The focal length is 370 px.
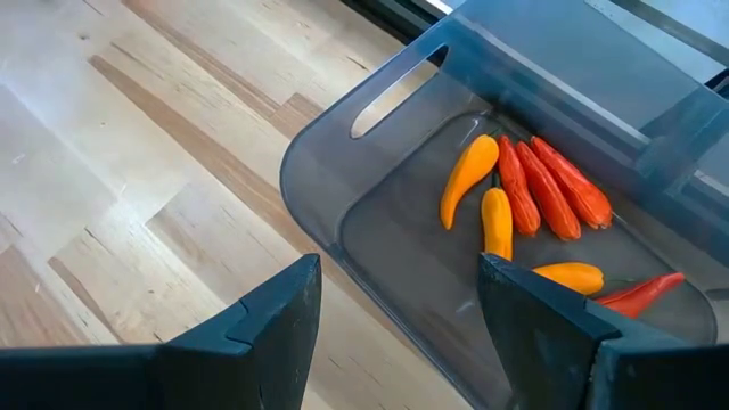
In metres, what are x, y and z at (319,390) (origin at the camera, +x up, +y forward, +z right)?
(-0.087, 0.174, -0.025)

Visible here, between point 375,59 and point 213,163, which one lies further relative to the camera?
point 375,59

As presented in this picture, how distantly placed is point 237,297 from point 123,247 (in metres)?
0.069

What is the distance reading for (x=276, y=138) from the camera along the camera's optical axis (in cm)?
21.6

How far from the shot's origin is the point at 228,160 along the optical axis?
8.32 inches

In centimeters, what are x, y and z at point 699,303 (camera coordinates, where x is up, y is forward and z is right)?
(-4.9, 18.6, 16.7)

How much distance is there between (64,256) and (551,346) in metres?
0.232

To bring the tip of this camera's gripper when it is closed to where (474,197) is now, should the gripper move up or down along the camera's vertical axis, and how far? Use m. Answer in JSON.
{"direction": "up", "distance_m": 0.023}

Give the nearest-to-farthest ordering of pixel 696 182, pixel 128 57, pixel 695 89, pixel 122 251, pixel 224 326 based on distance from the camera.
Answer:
1. pixel 224 326
2. pixel 695 89
3. pixel 696 182
4. pixel 122 251
5. pixel 128 57

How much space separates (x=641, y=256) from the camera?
0.630ft

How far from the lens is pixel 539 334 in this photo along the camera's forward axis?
7.4cm

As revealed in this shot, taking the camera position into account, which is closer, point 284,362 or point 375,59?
point 284,362

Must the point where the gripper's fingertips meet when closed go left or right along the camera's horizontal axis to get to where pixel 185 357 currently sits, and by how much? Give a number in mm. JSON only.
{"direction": "left", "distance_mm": 31}

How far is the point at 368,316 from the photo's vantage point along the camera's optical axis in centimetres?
18.5

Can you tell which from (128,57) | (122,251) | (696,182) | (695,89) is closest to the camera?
(695,89)

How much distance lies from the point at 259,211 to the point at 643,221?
20.8cm

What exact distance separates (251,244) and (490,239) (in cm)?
12.5

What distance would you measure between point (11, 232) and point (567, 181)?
0.979 ft

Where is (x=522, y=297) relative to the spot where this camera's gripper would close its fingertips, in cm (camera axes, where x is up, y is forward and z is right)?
(-0.1, -2.9, 2.2)

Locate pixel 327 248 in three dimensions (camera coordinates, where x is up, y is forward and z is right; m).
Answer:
(-0.022, 0.196, -0.023)

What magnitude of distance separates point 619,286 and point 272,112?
8.38 inches

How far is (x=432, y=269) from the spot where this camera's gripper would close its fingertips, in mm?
87

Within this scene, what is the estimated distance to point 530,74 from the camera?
19.1 cm

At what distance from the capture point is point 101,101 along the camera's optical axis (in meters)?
0.223

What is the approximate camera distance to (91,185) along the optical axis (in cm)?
20.6

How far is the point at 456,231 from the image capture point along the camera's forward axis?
198 mm

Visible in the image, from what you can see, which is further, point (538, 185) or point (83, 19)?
point (83, 19)
